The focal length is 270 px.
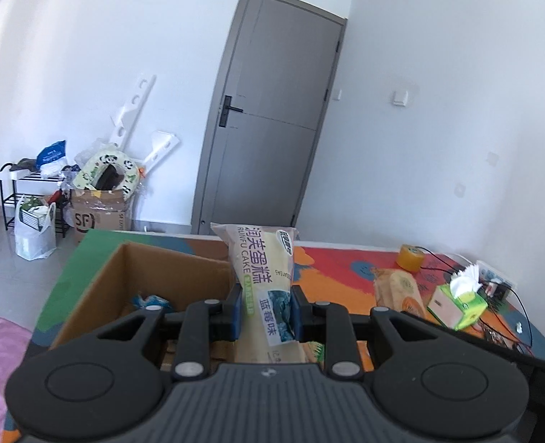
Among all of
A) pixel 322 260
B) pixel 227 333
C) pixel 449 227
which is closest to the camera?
pixel 227 333

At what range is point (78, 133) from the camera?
1451 mm

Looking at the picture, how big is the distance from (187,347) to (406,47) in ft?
5.456

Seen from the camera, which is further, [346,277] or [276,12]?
[276,12]

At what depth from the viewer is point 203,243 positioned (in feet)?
1.814

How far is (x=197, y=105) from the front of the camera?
5.491 ft

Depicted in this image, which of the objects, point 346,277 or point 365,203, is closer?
point 346,277

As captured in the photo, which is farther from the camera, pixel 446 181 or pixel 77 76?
pixel 77 76

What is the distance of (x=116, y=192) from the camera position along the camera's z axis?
4.659ft

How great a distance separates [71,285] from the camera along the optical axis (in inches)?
12.36

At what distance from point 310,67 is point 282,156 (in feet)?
2.451

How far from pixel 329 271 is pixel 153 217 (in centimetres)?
168.4

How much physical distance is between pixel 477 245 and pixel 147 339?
3.565 feet

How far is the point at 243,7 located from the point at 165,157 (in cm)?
124.5

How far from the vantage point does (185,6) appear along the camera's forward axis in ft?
4.364

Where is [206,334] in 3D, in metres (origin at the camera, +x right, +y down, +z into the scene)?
(-0.020, 0.035, 0.076)

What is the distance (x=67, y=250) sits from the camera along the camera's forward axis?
1.380m

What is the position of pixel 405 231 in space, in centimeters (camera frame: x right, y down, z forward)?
(63.3, 4.4, 116.4)

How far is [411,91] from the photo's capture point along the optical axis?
1133 mm

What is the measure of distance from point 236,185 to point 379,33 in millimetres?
1531

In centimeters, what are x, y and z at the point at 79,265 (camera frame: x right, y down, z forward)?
(-32.5, 7.3, 36.2)

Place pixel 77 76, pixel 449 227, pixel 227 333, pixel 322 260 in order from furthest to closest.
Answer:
pixel 77 76 → pixel 449 227 → pixel 322 260 → pixel 227 333

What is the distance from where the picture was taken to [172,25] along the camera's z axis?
53.95 inches
